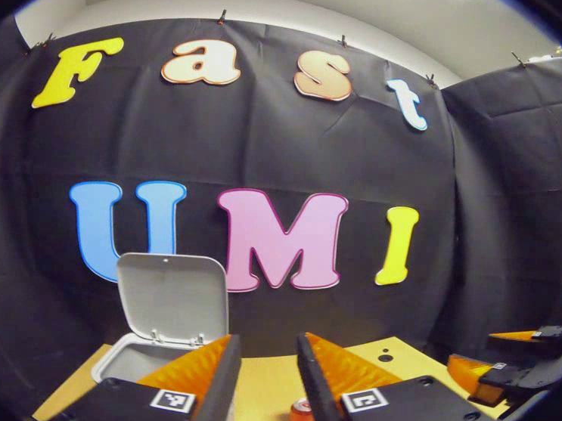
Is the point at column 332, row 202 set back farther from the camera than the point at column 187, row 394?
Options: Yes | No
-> Yes
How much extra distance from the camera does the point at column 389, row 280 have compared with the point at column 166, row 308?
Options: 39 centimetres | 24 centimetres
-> 39 centimetres
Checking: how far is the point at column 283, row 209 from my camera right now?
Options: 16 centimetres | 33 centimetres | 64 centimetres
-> 64 centimetres
